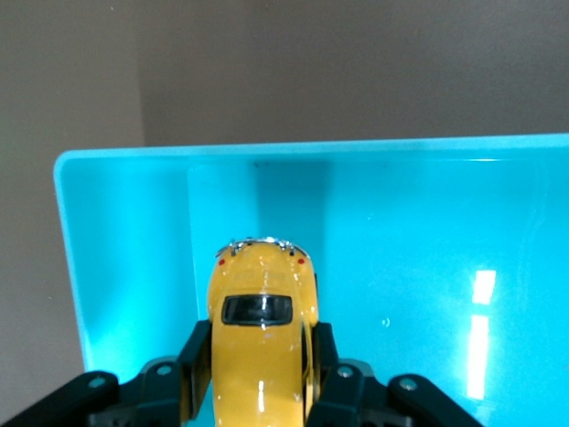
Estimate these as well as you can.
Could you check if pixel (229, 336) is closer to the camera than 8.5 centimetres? Nope.
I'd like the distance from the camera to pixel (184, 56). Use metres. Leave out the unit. 0.254
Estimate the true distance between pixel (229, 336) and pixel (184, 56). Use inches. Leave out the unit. 8.1
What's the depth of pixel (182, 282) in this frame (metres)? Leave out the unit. 0.274
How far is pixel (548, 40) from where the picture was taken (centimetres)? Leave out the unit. 18.1
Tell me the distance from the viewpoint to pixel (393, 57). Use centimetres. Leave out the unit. 20.7
